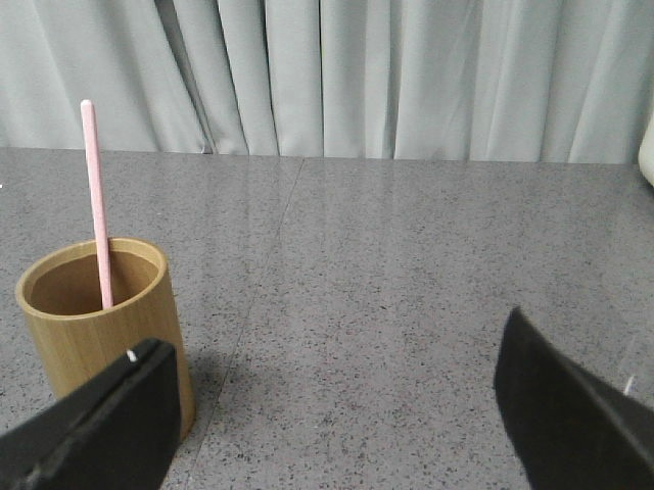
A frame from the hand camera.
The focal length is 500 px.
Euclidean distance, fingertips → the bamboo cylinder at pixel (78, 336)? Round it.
roughly 8 inches
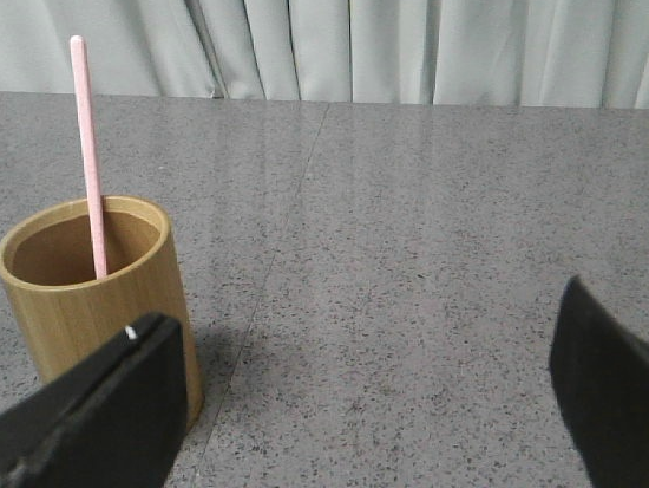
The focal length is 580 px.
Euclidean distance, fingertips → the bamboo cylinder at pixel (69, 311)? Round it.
roughly 8 inches
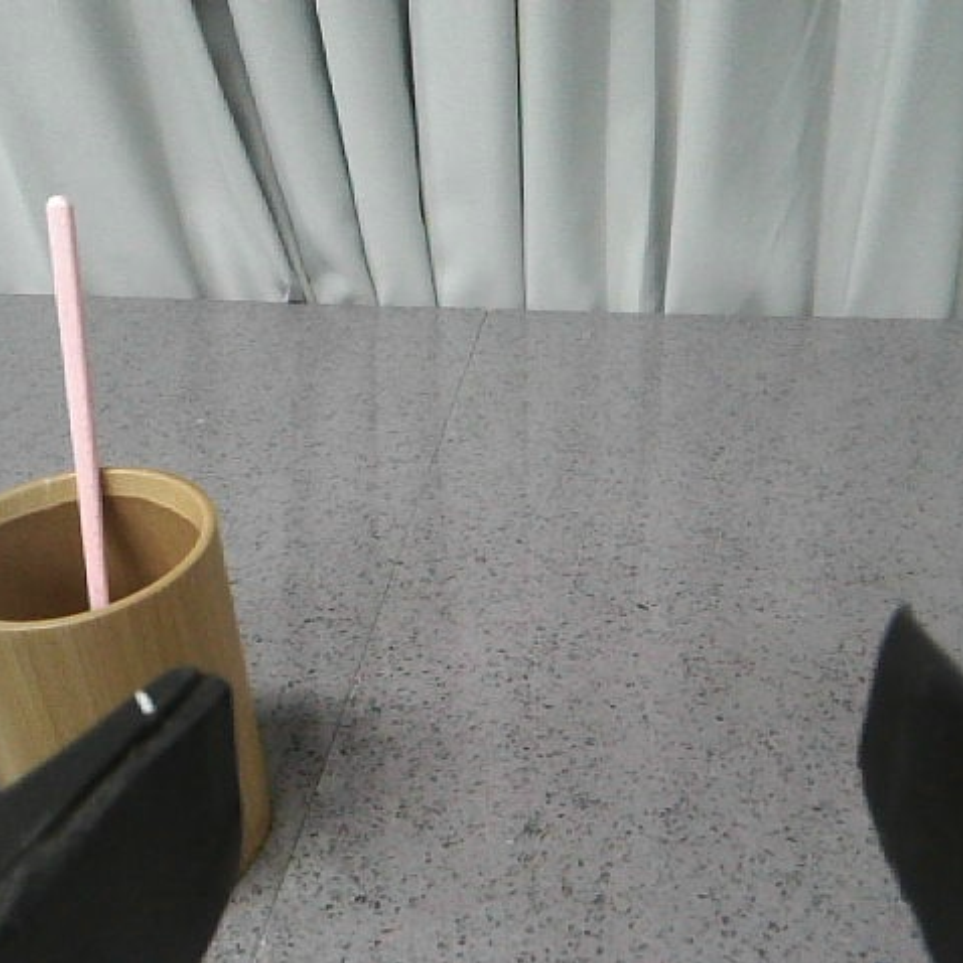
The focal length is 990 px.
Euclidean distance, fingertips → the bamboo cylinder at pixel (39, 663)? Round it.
roughly 8 inches
